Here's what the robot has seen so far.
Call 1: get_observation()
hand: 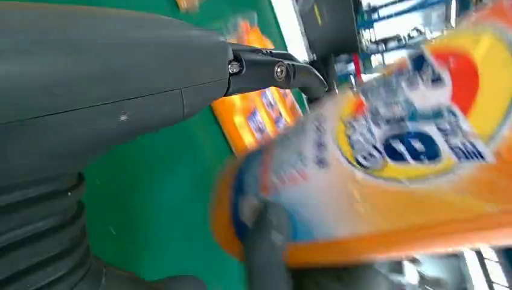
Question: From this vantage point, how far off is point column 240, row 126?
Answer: Somewhere near 0.41 meters.

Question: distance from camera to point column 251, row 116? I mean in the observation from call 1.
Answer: 0.43 meters.

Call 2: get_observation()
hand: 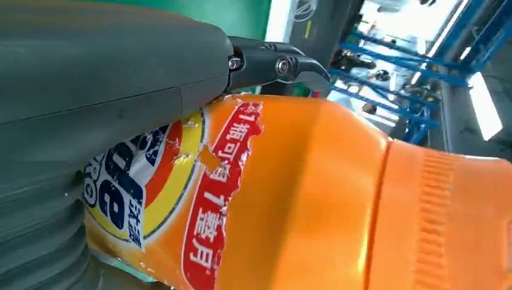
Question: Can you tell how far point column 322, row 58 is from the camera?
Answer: Roughly 0.99 meters.

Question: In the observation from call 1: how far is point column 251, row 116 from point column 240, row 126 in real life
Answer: I'd say 0.03 meters.

